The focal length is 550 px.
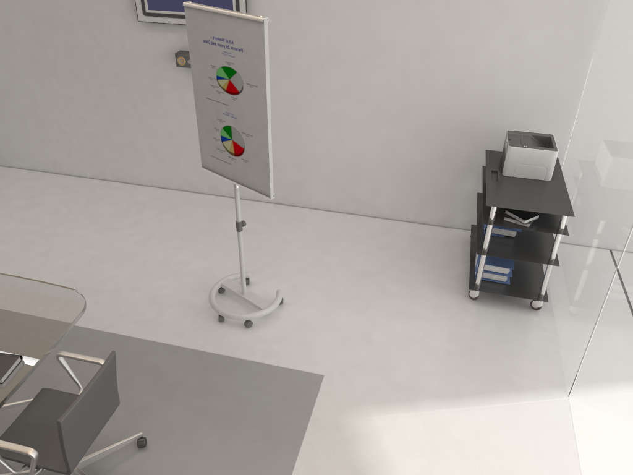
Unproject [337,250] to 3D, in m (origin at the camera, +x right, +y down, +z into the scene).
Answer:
(0.18, 0.11, 4.78)

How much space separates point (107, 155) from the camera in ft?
18.6

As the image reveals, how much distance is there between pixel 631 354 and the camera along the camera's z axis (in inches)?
99.3

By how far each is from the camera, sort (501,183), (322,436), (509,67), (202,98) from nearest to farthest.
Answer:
(322,436), (202,98), (501,183), (509,67)

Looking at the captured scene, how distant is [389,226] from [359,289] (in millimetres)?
1018

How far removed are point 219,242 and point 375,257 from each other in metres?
1.38

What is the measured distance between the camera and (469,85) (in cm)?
441

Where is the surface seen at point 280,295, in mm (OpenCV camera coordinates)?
(-264, 429, 4071)

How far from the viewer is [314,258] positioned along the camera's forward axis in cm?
466

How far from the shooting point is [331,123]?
4.88m

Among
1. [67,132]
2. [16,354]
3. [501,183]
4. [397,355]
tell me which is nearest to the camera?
[16,354]

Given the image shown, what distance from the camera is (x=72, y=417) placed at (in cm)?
233

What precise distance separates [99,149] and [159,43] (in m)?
1.41

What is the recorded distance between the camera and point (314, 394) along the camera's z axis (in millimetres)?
3406

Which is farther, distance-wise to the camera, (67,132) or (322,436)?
(67,132)

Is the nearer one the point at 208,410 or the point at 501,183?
the point at 208,410

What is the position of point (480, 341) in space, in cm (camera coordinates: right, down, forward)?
(114, 72, 384)

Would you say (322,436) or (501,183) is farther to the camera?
(501,183)

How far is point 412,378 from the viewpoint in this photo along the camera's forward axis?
11.6 ft

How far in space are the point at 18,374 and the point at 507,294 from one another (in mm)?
3198

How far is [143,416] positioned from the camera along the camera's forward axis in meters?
3.25

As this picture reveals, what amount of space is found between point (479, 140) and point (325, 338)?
85.0 inches

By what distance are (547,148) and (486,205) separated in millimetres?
714
